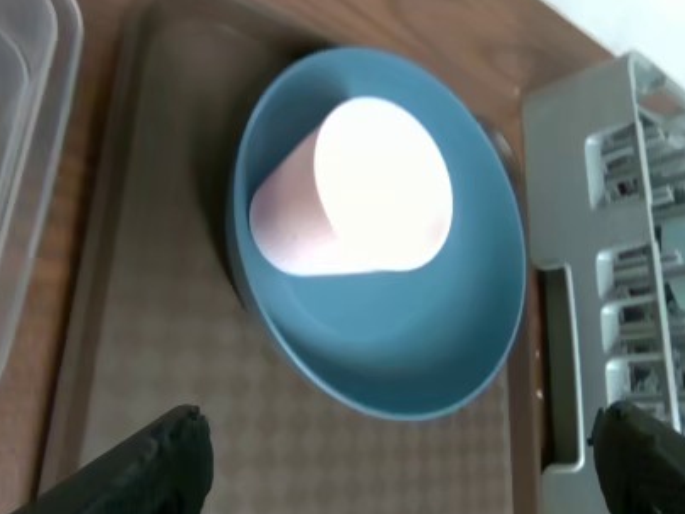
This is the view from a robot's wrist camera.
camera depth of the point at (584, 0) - 540 mm
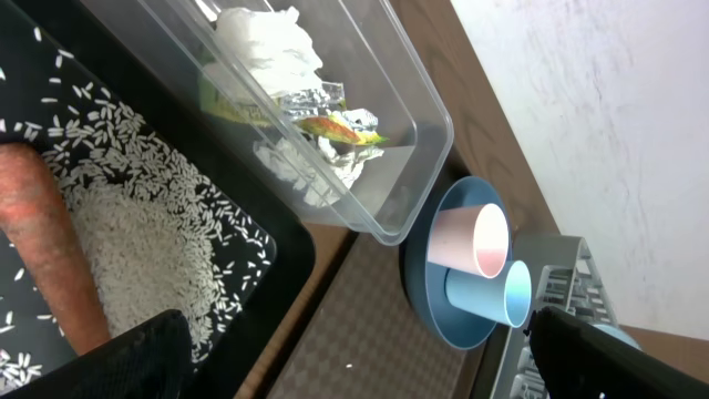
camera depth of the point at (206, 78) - 207 mm
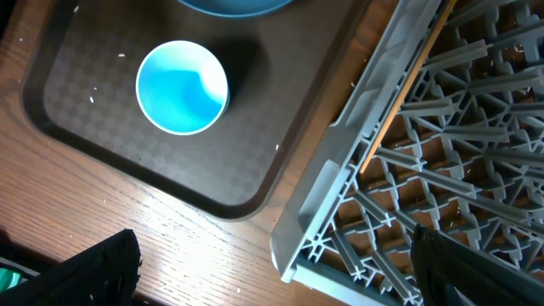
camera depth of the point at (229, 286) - 340 mm
